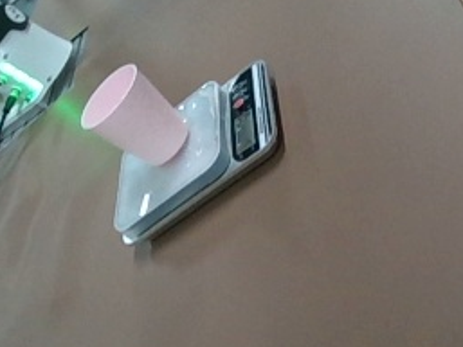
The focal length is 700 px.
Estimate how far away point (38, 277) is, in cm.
84.5
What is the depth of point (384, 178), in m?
0.542
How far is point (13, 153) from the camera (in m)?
1.166
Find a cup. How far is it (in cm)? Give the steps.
Pixel: (128, 110)
Opposite edges: (99, 85), (170, 157)
Apparent span = √((170 − 99)² + (157 − 85)²) = 101 px
Physical span ≈ 10.1 cm
Depth = focal length × physical span ÷ apparent span = 700 × 10.1 ÷ 101 = 70.0 cm
